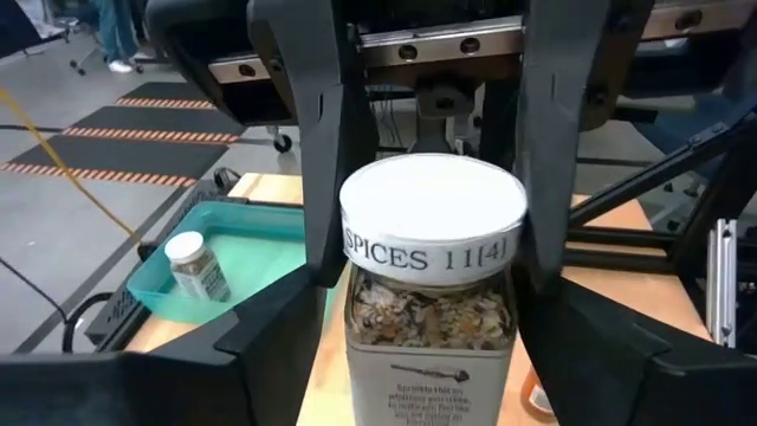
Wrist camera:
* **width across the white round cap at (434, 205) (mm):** 37
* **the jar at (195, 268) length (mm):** 91
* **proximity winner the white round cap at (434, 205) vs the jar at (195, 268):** white round cap
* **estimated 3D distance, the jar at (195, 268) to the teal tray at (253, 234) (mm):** 167
